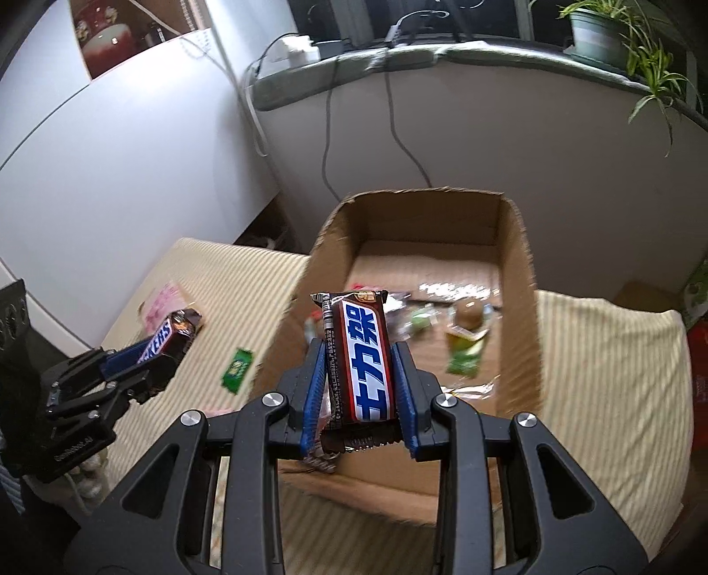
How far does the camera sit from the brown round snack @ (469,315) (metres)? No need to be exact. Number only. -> 0.21
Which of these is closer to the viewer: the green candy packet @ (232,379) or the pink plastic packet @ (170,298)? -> green candy packet
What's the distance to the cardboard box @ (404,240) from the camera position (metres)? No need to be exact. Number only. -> 0.30
